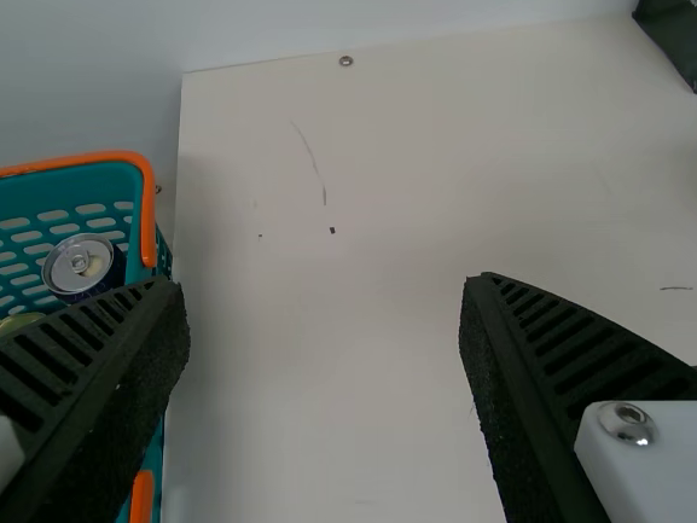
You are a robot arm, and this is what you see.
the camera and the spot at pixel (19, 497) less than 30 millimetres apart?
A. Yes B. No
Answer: B
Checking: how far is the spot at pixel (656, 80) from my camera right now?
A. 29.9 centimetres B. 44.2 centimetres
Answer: B
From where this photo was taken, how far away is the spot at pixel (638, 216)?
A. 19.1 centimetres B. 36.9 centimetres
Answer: B
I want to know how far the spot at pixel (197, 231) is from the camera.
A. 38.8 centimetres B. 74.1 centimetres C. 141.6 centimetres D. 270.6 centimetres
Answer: A
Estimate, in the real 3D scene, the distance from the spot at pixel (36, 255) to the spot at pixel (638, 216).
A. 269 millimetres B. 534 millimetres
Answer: B
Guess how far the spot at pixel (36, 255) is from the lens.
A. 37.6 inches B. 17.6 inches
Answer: B
